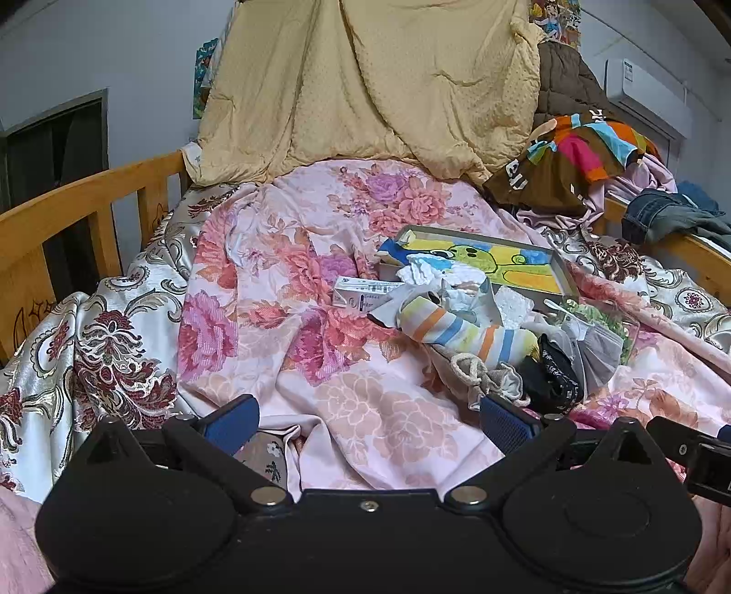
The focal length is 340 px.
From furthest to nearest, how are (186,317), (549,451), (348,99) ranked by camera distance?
1. (348,99)
2. (186,317)
3. (549,451)

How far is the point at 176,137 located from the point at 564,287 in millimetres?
1545

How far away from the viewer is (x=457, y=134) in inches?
42.21

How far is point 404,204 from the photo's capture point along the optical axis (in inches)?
35.56

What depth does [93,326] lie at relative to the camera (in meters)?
0.27

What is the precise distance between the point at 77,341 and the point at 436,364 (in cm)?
36.9

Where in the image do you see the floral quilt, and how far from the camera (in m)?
[256, 292], 0.390 m

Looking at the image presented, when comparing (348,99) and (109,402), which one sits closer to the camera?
(109,402)

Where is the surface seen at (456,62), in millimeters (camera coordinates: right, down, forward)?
(340, -996, 1047)

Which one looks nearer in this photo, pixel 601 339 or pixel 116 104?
pixel 601 339

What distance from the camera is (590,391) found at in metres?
0.36

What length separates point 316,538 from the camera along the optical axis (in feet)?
0.16

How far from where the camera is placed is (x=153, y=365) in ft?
0.92

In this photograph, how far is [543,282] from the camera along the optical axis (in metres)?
0.63

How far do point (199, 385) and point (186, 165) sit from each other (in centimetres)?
72.1

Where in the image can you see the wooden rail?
(77, 201)

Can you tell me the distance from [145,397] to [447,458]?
0.900ft

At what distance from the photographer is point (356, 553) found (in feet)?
0.15

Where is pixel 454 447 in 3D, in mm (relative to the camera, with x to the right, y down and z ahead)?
(69, 107, 258)
